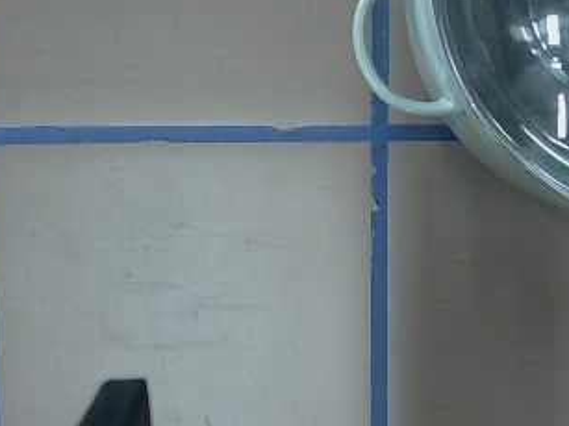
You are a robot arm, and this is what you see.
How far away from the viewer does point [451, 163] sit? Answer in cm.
50 centimeters.
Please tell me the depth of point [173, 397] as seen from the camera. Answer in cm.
54 centimeters.
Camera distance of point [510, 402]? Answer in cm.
52 centimeters.
